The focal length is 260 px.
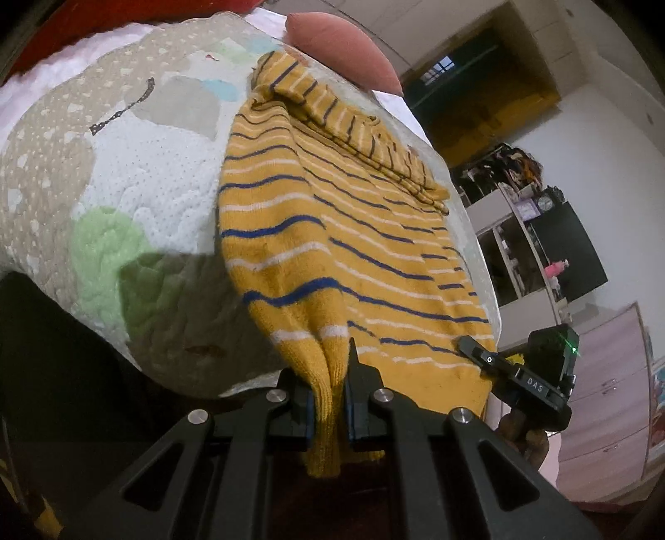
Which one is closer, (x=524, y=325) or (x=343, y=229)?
(x=343, y=229)

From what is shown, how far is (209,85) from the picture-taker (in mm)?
211

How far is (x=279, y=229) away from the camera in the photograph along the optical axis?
0.417ft

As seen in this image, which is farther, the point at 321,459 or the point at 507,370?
the point at 507,370

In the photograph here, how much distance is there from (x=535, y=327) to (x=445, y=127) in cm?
263.7

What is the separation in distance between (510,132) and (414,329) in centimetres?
298.4

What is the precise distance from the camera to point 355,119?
332 millimetres

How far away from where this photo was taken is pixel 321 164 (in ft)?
0.853

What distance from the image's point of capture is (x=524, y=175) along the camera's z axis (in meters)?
1.633

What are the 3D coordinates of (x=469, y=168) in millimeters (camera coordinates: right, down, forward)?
(1426, -1109, 2151)

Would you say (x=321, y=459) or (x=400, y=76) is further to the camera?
(x=400, y=76)

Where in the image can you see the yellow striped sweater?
(333,233)

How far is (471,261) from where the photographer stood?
49.7 centimetres

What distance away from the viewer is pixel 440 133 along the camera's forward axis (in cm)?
266.3

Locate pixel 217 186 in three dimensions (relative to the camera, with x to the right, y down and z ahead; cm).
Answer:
(-8.0, -6.5, 16.2)

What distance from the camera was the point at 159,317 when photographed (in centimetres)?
13.4

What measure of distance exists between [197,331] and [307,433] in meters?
0.112

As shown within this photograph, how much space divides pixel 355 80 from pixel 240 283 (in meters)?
0.777
